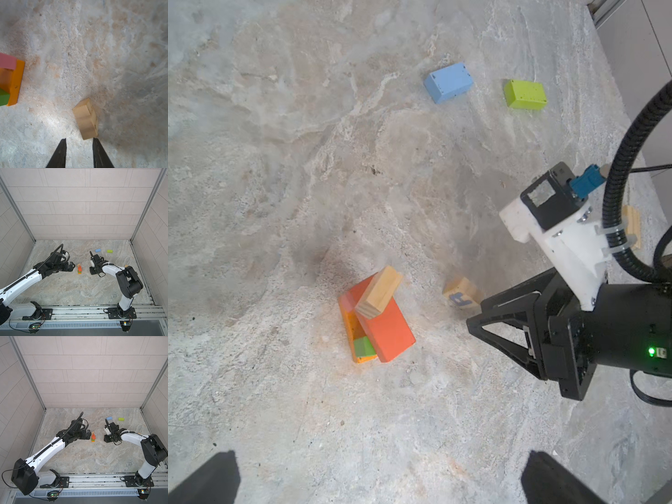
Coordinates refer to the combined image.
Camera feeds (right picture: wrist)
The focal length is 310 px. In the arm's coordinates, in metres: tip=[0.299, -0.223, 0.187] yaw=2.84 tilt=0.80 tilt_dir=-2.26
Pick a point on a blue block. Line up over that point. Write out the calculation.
Blue block: pixel (449, 81)
Spot straight below the gripper: (299, 412)
Offset right in the picture ≈ 0.154 m
Offset up in the picture ≈ 0.354 m
Picture right, in the arm's axes = (cos(yaw), sin(yaw)) = (cos(2.84), sin(2.84)) = (-0.955, 0.297)
Picture up, in the arm's axes = (-sin(yaw), cos(yaw)) = (-0.297, -0.955)
Move = offset right · picture right + offset up · picture up = 0.154 · (-0.955, 0.297) + 0.354 · (-0.297, -0.955) = (-0.252, -0.292) m
Target = tip + move = (0.299, -0.223) + (-0.252, -0.292) = (0.047, -0.515) m
Distance to move = √((-0.252)² + (-0.292)²) = 0.386 m
Lined up already (within 0.02 m)? 0.386 ≥ 0.02, so no
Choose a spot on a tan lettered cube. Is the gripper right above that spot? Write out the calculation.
Tan lettered cube: pixel (462, 293)
Spot straight below the gripper: (299, 412)
Offset right in the picture ≈ 0.151 m
Offset up in the picture ≈ 0.101 m
Picture right, in the arm's axes = (cos(yaw), sin(yaw)) = (cos(2.84), sin(2.84)) = (-0.955, 0.297)
Picture up, in the arm's axes = (-sin(yaw), cos(yaw)) = (-0.297, -0.955)
Move = offset right · picture right + offset up · picture up = 0.151 · (-0.955, 0.297) + 0.101 · (-0.297, -0.955) = (-0.174, -0.052) m
Target = tip + move = (0.299, -0.223) + (-0.174, -0.052) = (0.125, -0.275) m
Distance to move = √((-0.174)² + (-0.052)²) = 0.182 m
Lined up (within 0.02 m)? 0.182 ≥ 0.02, so no
